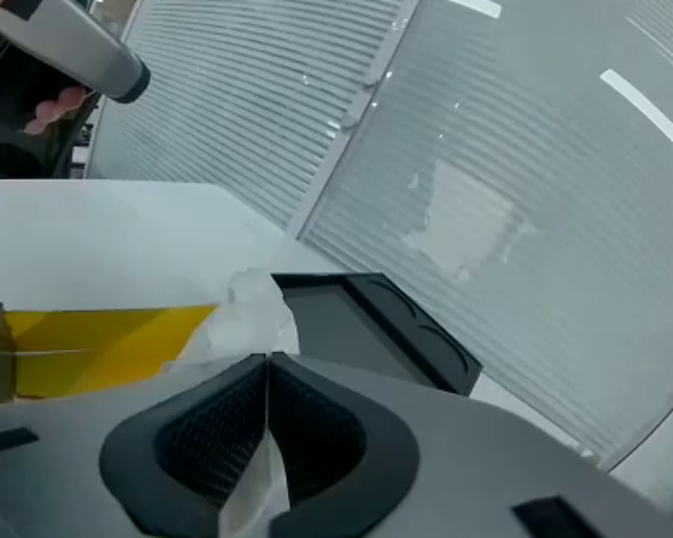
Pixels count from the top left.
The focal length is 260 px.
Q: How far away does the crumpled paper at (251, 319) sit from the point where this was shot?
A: I'd say 11.7 cm.
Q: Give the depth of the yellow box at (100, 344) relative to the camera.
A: Its depth is about 15.2 cm.
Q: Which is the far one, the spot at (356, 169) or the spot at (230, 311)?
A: It's the spot at (356, 169).
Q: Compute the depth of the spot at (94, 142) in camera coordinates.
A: 74.1 cm, roughly.
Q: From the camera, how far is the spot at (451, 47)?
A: Close to 39.4 cm.
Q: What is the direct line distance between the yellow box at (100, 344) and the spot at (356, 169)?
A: roughly 50.6 cm
